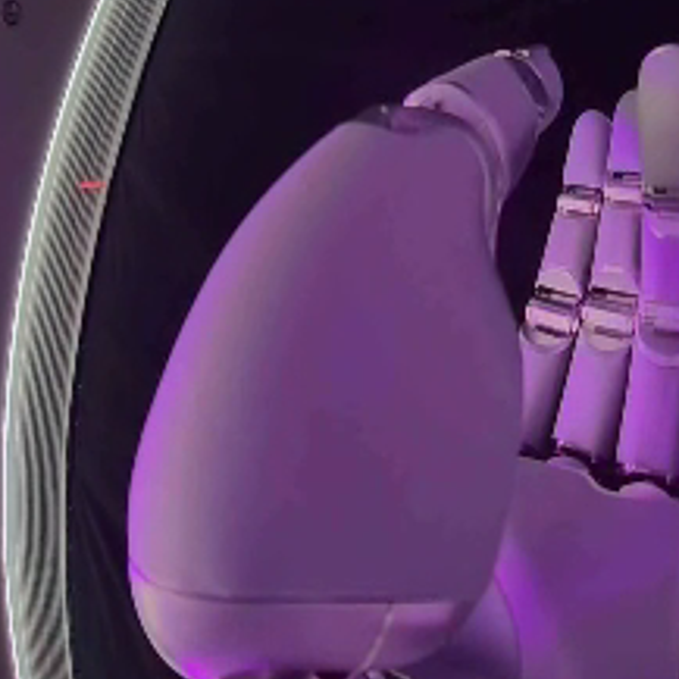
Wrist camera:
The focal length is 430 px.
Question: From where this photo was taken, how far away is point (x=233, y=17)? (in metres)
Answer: 1.18 metres.

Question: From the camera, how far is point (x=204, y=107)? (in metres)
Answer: 1.21 metres.

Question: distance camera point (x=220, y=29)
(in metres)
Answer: 1.22 metres.

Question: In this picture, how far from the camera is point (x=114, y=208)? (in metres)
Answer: 1.56 metres.

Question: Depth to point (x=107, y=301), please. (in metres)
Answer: 1.52 metres.

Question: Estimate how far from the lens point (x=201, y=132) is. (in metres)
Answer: 1.20 metres.

